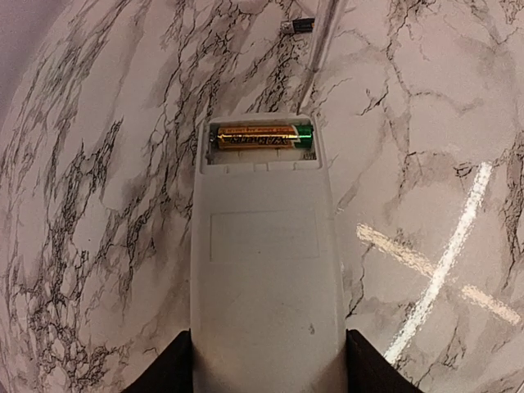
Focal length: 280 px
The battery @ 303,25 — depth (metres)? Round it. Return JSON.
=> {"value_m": 0.17}
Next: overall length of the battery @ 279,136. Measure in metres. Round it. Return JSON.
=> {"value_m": 0.04}
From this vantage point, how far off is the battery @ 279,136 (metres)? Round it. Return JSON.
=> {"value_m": 0.12}
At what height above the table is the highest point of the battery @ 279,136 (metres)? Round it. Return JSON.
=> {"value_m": 0.06}
